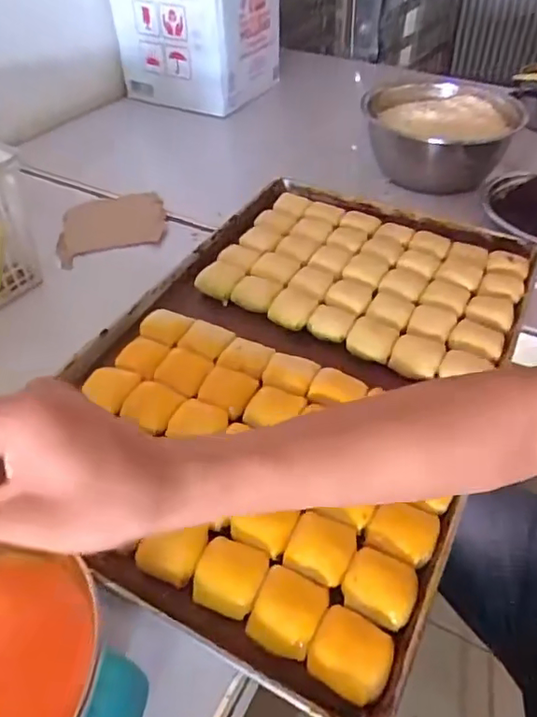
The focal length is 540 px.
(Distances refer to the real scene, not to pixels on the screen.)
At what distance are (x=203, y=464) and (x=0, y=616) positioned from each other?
0.602ft

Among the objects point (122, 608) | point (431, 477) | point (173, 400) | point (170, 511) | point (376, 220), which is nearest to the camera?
point (170, 511)

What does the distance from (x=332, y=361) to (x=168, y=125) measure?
77.3 centimetres

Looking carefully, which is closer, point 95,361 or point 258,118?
point 95,361

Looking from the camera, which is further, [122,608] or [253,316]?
[253,316]

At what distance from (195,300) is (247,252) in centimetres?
9.6

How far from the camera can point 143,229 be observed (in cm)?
78.0

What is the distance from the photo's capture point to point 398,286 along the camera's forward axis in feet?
2.079

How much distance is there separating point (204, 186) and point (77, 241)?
613 millimetres

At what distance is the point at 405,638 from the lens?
0.379m

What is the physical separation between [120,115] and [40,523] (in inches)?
40.69

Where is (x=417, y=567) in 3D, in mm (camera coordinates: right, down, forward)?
(113, 157, 412)

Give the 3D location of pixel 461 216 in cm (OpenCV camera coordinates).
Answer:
(30.1, -22.1, 82.3)

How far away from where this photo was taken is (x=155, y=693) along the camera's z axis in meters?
0.373

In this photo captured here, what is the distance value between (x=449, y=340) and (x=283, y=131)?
824 mm

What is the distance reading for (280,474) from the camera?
0.285 meters

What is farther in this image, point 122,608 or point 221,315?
point 221,315

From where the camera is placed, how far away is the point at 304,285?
638 millimetres

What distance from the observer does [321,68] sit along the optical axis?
129.1 cm

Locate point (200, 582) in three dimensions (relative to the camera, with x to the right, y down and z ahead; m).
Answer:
(-0.048, 0.160, 0.401)

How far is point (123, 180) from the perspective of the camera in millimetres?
1220

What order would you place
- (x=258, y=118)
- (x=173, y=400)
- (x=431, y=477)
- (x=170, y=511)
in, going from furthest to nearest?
(x=258, y=118) > (x=173, y=400) > (x=431, y=477) > (x=170, y=511)

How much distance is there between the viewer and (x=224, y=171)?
124.9 centimetres
